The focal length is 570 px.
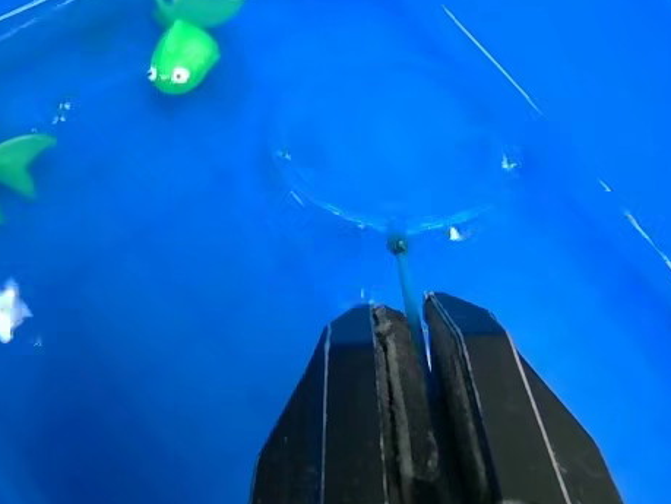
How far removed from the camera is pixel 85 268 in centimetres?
14.8

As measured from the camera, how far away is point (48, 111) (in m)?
0.159

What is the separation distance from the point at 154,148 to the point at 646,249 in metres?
0.143

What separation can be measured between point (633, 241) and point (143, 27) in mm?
157

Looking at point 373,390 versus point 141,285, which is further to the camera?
point 141,285

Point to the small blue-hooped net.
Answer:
(391, 152)

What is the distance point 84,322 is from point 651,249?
0.511 ft

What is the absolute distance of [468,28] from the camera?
173mm

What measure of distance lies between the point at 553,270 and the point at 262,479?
0.125 meters

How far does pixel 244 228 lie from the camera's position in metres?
0.155

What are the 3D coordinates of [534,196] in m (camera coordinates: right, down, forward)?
(0.059, -0.016, 0.167)

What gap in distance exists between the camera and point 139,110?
16.3 cm

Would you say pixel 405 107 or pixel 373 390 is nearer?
pixel 373 390

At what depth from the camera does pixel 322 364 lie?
0.239ft

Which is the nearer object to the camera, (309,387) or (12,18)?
(309,387)

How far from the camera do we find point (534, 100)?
0.548 feet

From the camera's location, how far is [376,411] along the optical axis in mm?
63

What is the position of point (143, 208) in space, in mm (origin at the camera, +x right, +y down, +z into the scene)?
(-51, -12, 155)
